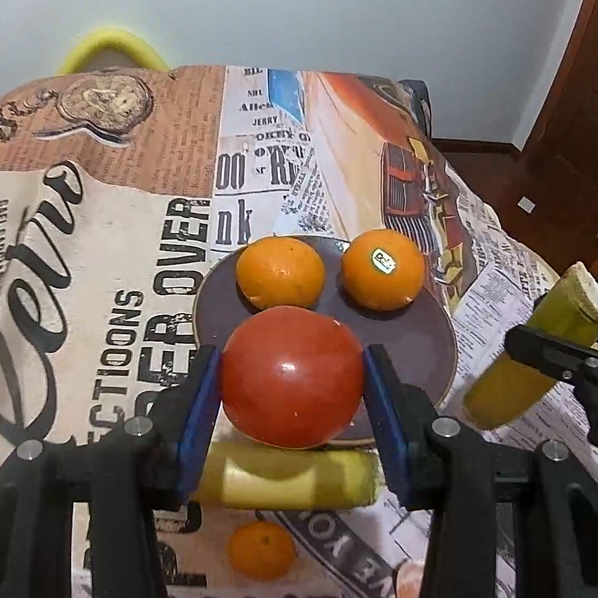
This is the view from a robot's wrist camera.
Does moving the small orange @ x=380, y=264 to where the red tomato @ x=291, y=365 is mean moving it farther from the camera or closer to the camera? closer
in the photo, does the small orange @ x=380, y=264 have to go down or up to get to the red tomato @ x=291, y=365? down
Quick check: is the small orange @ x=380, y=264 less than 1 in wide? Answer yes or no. no
